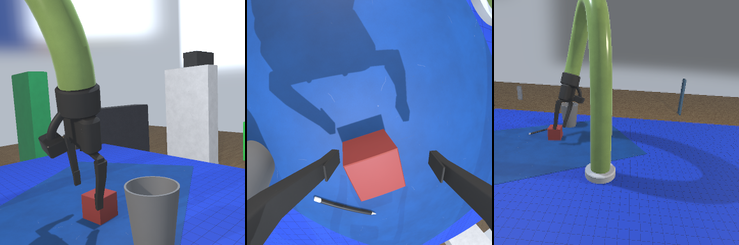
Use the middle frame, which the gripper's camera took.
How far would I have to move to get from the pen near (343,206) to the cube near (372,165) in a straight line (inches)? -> Somewhere around 4.6 inches.
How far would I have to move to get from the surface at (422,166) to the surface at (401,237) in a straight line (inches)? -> Somewhere around 8.4 inches.
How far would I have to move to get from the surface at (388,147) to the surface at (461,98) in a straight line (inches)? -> Somewhere around 5.2 inches.
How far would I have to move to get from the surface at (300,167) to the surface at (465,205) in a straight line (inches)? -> Somewhere around 15.1 inches.
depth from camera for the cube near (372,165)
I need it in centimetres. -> Approximately 12.1 centimetres.
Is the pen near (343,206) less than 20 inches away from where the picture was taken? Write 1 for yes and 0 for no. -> 1
